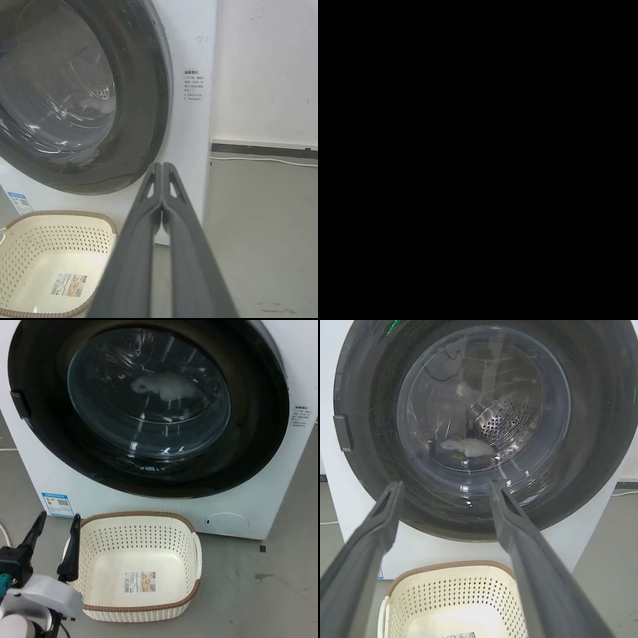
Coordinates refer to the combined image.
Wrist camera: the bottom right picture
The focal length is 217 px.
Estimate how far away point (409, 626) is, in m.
0.522
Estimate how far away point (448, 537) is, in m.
0.475
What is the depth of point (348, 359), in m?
0.320
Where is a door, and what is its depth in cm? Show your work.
Position in the image: (608, 408)
Opposite edges: (336, 431), (635, 431)
Apparent size = 635 - 336 = 299 px
Real size ≈ 48.9 cm
Depth = focal length × real size / apparent size = 217 × 48.9 / 299 = 35.5 cm
